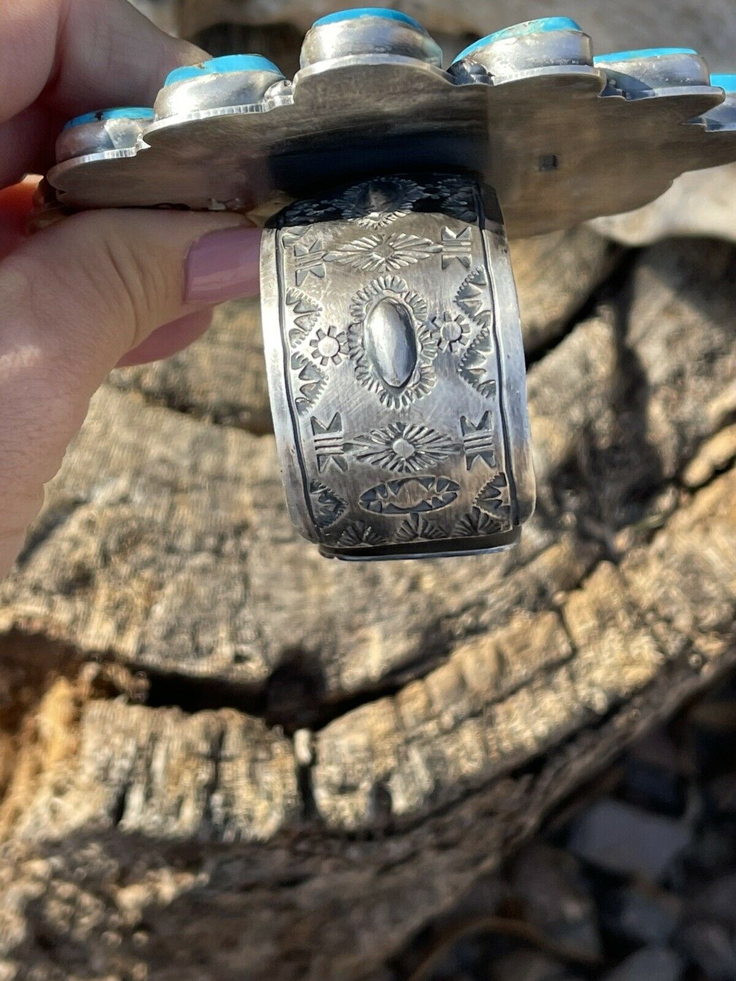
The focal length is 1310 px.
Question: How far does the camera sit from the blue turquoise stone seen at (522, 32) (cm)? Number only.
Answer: 18.5

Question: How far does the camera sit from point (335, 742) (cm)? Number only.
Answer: 25.5

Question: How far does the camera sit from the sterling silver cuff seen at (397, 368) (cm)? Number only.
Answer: 20.1

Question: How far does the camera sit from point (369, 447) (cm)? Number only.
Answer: 20.5

